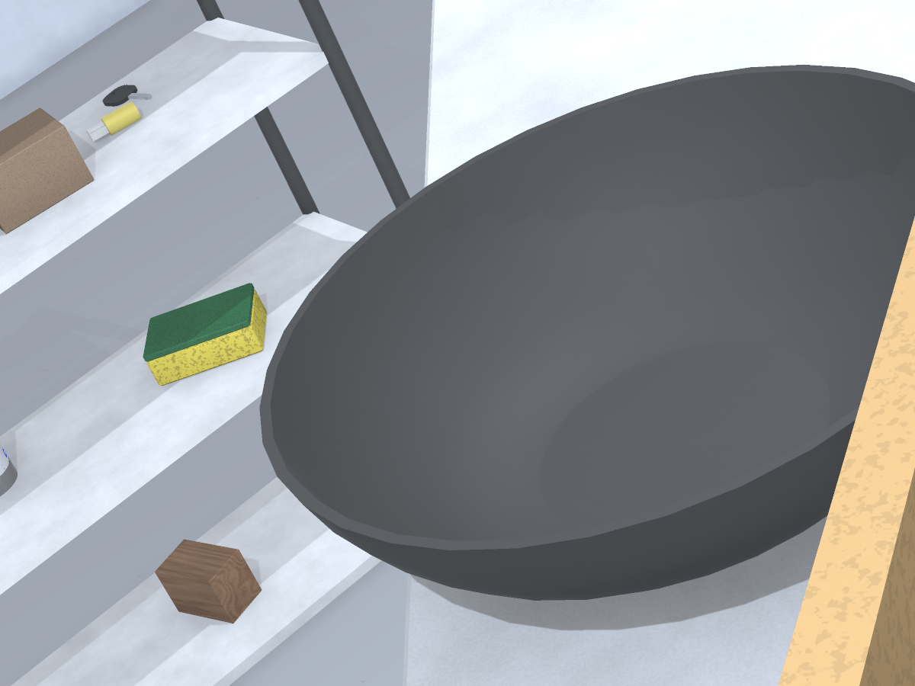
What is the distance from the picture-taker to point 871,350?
559mm

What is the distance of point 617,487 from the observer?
0.556 m

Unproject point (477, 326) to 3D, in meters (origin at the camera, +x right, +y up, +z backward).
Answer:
(0.006, 0.005, -0.611)

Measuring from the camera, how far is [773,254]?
59.8cm

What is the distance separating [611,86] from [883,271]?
202 mm

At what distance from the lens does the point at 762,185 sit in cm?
60.3

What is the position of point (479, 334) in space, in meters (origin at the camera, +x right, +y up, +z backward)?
(0.006, 0.002, -0.610)

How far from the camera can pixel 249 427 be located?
2145 millimetres

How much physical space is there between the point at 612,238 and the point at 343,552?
4.273ft

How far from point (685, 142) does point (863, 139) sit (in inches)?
2.21

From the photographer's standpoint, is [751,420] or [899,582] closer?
[899,582]

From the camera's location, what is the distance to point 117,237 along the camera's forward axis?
2615 mm

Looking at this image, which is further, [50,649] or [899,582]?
[50,649]

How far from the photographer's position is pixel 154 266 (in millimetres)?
2514

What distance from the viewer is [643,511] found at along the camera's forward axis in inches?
21.42

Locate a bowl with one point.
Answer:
(608, 338)

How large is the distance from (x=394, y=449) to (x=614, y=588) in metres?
0.112
